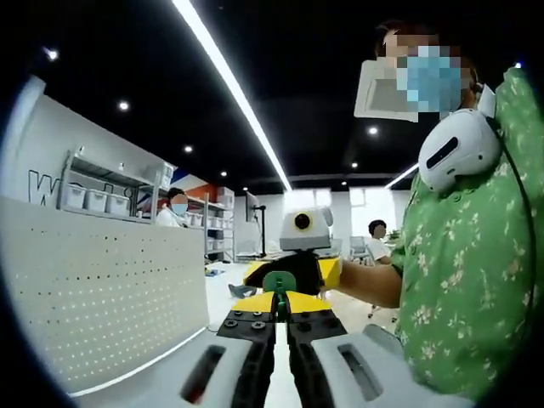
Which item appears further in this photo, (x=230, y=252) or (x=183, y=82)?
(x=230, y=252)

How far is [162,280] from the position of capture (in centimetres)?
37.7

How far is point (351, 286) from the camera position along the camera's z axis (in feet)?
1.079

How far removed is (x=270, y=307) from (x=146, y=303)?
0.420m

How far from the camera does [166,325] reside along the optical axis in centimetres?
34.3

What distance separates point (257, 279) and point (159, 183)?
2.794 m

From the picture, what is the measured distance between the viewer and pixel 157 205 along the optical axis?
2834 millimetres

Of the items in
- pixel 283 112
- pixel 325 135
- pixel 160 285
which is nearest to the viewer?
pixel 160 285

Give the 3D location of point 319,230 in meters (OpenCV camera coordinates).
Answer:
(0.062, 0.034, 0.257)

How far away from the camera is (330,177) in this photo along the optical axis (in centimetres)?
520.1

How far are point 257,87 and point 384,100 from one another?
1756 mm

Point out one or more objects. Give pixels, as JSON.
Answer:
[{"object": "white perforated mounting plate", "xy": [102, 297]}, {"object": "green flowered shirt", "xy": [459, 280]}]

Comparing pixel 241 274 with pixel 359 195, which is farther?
pixel 359 195

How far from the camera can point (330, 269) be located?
19.2 centimetres

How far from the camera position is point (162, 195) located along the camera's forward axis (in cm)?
275.3

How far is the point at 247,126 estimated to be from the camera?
2.950 metres

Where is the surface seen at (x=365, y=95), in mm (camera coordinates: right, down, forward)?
(1127, -1430, 1761)

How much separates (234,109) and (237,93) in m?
0.916
